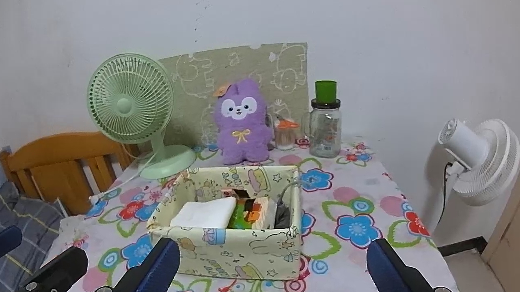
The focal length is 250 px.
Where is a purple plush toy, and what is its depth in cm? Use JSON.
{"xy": [240, 124], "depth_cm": 59.7}
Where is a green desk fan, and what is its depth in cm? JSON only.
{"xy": [130, 104], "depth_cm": 45.4}
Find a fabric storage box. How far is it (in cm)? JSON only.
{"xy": [234, 256], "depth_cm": 29.1}
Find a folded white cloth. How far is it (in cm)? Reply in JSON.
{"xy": [203, 213], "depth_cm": 33.1}
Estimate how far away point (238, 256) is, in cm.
29.1
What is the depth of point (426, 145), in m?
0.745
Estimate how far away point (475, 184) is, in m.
0.546
